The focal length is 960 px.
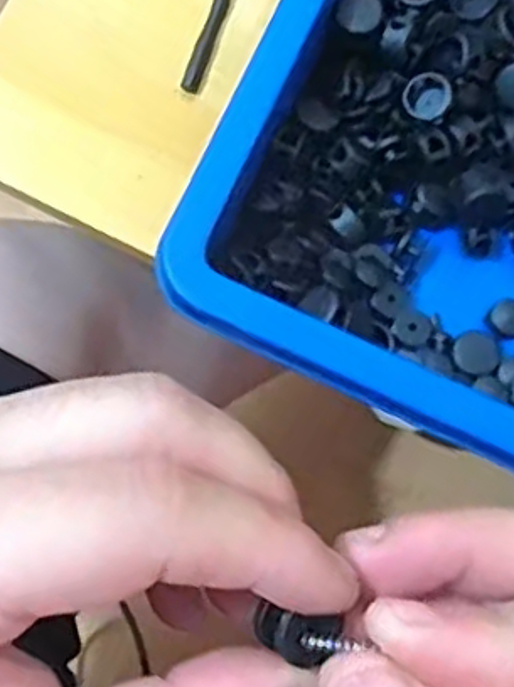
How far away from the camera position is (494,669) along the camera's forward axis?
153 mm

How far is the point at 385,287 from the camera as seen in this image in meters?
0.342

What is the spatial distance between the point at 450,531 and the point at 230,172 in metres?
0.151

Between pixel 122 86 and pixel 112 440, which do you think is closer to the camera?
pixel 112 440

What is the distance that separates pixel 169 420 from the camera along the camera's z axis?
0.158 metres

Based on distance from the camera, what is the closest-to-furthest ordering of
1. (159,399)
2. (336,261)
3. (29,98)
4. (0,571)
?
(0,571) → (159,399) → (336,261) → (29,98)

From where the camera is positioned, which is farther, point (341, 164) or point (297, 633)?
point (341, 164)

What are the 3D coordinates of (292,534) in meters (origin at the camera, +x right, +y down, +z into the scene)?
(0.005, 0.030, 0.156)

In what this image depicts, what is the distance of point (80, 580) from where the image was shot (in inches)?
5.51

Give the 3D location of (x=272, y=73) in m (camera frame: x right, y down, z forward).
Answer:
(0.005, -0.084, 0.298)

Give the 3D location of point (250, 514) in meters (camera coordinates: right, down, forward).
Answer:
(-0.001, 0.027, 0.152)

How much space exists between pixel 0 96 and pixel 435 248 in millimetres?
177

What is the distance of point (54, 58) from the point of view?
0.377 meters

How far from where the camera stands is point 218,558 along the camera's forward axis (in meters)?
0.148

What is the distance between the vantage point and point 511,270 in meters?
0.357

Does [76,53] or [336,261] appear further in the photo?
[76,53]

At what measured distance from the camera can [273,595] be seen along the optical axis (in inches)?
6.16

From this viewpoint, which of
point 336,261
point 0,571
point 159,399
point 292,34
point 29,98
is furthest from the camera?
point 29,98

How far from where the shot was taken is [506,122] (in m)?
0.343

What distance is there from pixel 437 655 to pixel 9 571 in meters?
0.067

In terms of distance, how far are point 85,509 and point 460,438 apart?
19.1 centimetres

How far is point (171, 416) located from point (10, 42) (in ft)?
0.848

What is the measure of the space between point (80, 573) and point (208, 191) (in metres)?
0.169
